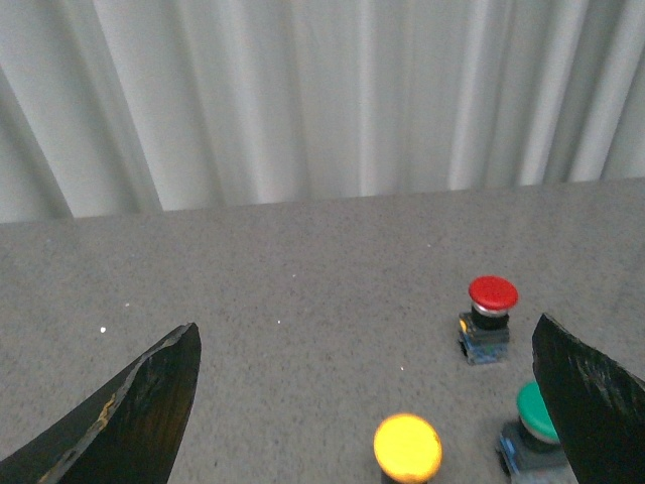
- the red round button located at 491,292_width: 3.6 cm
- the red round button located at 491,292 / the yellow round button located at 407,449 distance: 14.7 cm
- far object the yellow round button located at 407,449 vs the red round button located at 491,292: the red round button
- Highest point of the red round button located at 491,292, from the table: 7.7 cm
